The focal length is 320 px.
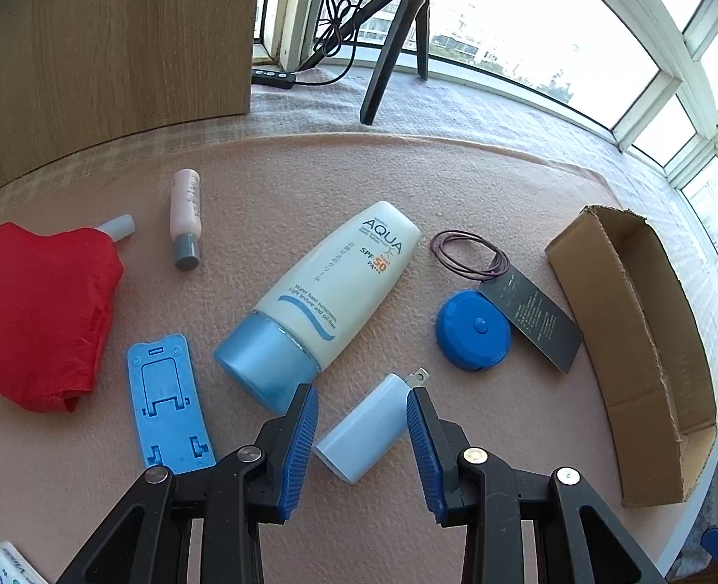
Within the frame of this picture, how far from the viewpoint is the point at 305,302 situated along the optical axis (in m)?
0.14

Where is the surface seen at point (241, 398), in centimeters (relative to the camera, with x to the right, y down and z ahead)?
(-5.5, 5.0, 13.8)

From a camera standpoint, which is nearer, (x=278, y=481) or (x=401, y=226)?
(x=278, y=481)

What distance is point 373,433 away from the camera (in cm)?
11.2

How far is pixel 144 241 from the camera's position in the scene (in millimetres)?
164

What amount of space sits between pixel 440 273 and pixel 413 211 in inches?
2.03

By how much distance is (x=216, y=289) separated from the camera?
0.16 meters

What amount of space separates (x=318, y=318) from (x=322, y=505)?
8.7cm

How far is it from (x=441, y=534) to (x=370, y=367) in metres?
0.10

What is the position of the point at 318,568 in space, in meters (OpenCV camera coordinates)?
(-0.019, 0.126, 0.105)

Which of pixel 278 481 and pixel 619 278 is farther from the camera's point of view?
pixel 619 278

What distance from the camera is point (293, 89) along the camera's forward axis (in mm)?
282

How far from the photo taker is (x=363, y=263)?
16.0 centimetres

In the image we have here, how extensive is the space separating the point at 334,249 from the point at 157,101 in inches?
8.83

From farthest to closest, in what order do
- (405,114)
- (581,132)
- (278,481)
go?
(581,132), (405,114), (278,481)

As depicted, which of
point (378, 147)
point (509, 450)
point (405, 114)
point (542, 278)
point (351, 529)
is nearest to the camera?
point (351, 529)

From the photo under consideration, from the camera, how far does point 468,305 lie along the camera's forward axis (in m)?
0.17

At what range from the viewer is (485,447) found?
15.0cm

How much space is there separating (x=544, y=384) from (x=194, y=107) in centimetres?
35.0

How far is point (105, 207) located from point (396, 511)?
26.1 cm

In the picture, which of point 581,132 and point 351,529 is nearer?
point 351,529

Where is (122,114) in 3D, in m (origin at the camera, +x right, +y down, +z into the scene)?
(-0.212, -0.161, 0.194)

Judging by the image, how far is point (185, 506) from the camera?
54 millimetres
